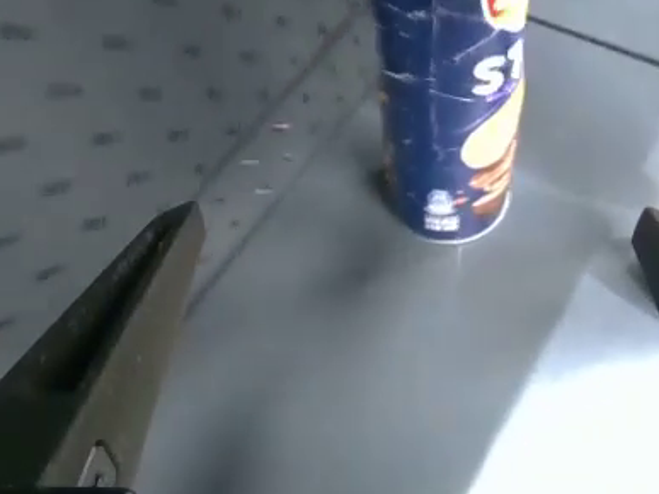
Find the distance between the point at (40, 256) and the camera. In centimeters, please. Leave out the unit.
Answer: 20.9
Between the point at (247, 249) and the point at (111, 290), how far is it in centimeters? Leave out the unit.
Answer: 20.5
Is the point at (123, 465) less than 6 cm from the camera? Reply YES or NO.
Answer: NO.
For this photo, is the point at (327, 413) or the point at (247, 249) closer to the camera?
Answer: point at (327, 413)
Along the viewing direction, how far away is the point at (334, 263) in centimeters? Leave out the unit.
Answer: 29.1
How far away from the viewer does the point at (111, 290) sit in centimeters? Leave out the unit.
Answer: 9.7
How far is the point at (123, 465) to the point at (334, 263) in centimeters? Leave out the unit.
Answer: 20.8
